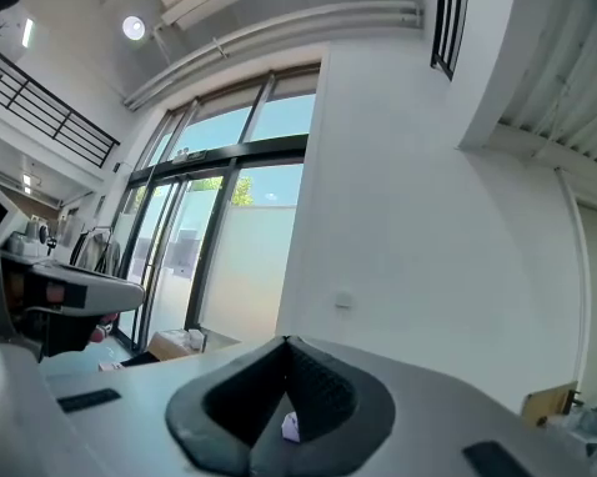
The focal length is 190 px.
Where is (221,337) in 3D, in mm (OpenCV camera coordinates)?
(-642, 834, 1392)

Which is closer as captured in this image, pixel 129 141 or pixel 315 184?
pixel 315 184

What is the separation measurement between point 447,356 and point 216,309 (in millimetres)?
1694

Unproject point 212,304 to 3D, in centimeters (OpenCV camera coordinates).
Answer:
(-76.3, 58.4, 153.1)

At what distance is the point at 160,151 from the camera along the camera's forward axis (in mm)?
2797

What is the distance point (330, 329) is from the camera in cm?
97.4

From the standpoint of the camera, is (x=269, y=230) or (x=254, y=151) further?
(x=254, y=151)

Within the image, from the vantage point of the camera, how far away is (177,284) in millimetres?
1720

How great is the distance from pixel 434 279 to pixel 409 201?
48.4 cm

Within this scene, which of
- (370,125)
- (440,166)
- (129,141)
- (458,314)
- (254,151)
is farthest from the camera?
(129,141)

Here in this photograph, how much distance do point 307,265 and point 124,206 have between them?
11.894ft

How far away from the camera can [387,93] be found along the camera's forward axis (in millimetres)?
1396

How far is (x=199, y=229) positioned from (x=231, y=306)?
0.936 m

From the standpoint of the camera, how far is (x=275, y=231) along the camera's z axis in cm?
160.1

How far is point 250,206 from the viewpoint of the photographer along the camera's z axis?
5.847 feet

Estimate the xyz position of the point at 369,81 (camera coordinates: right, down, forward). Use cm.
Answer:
(70.2, -154.1, 150.2)

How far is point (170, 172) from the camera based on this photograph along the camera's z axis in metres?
2.346

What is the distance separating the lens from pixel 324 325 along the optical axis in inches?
38.96

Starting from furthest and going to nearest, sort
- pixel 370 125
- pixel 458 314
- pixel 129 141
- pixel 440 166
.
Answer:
pixel 129 141 → pixel 370 125 → pixel 440 166 → pixel 458 314

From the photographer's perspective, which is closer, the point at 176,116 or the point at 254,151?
the point at 254,151

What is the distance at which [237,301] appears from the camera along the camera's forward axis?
1462 mm

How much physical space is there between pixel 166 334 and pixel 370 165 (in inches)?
76.78

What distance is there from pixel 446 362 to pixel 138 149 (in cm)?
504.9
